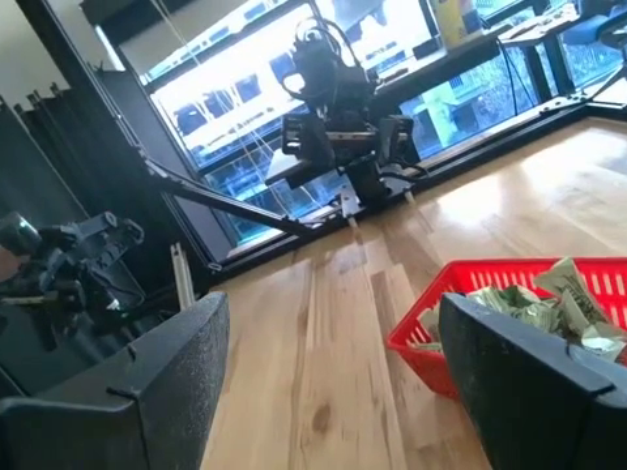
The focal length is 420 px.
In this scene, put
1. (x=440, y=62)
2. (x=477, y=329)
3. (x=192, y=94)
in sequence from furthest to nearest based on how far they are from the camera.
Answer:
(x=192, y=94)
(x=440, y=62)
(x=477, y=329)

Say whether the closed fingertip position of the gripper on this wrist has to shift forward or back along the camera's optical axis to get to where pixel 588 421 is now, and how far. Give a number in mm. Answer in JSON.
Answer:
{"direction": "back", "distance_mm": 49}

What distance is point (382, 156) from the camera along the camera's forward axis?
1.919 feet

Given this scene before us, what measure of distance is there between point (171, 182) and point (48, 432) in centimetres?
76.0

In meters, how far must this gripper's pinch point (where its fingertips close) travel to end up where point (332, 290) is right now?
0.464

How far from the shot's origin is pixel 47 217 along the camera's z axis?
227.4 centimetres

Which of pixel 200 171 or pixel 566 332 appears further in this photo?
pixel 200 171

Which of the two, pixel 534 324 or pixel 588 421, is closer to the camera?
pixel 588 421

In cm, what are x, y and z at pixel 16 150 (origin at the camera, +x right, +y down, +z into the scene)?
(-165.0, -46.8, 228.5)

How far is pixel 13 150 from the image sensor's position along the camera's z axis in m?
2.269

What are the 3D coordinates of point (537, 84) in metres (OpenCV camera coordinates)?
(1.354, -0.914, 2.601)

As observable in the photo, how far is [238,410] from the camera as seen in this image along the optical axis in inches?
16.79

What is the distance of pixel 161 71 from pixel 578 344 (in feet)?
11.457

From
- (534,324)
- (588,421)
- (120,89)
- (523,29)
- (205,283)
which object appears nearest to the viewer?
(588,421)

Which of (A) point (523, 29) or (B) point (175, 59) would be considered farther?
(B) point (175, 59)

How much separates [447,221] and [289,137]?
0.248 meters

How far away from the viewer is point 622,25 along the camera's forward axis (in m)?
2.990

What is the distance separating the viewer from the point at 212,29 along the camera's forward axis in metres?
3.163

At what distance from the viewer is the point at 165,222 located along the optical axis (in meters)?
0.768

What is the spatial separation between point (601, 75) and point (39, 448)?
3.938 metres

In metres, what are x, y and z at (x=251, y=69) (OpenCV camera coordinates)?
(-0.480, -1.270, 3.249)

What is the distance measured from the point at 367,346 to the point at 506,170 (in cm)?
39.6

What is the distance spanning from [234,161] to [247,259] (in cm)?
276.8

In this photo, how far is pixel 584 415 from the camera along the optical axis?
0.061 m

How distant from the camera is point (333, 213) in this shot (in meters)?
0.790

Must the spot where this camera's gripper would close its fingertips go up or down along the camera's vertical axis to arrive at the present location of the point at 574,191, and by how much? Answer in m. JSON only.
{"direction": "up", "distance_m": 0.071}

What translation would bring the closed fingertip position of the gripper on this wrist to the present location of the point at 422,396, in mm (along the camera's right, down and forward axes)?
(78, 107, 224)
